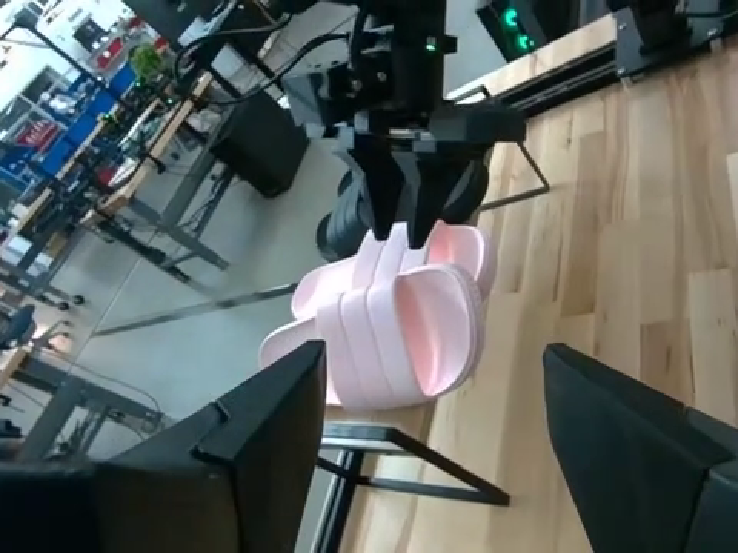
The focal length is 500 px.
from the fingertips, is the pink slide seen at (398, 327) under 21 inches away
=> Yes
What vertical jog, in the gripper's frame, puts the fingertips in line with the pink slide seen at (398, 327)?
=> Down: 4.3 inches
